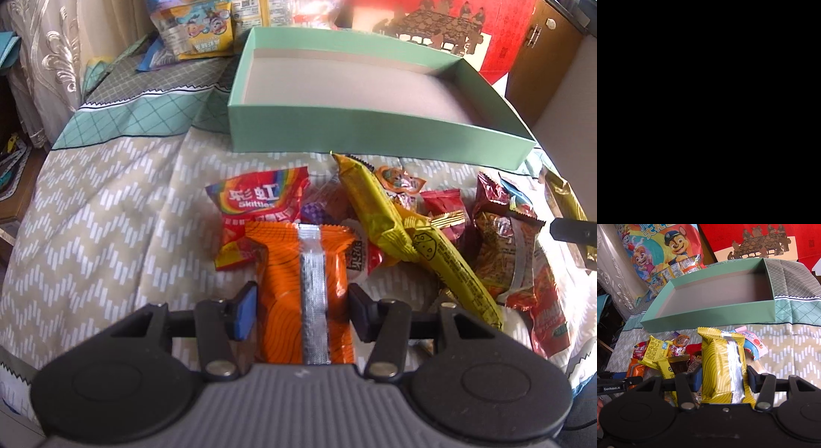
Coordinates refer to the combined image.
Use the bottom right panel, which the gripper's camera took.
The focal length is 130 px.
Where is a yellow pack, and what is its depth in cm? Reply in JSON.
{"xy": [722, 360], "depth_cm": 11.5}
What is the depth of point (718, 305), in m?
0.353
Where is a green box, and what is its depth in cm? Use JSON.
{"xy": [713, 294], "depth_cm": 39.4}
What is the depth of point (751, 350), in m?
0.215
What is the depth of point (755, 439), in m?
0.036
